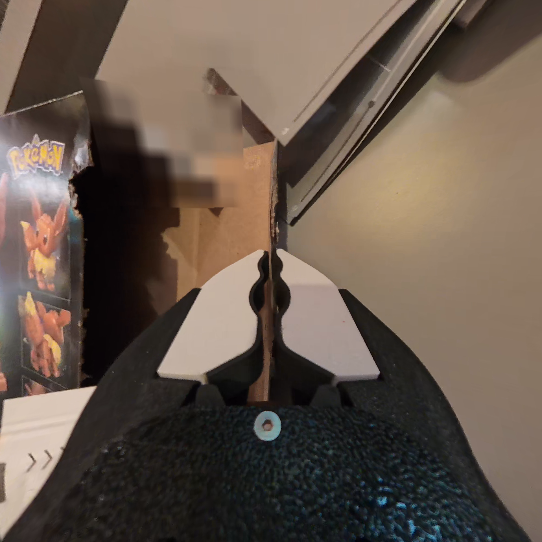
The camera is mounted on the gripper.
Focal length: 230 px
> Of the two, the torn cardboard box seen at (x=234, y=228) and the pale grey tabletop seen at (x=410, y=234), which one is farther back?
The torn cardboard box.
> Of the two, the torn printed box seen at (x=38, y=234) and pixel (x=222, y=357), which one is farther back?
The torn printed box seen at (x=38, y=234).
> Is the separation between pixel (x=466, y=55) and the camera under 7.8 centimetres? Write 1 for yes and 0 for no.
0
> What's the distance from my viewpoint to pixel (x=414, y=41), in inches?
4.5 inches.
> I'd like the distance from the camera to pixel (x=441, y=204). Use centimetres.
13.7 centimetres.
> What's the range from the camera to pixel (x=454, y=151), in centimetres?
13.4 centimetres.
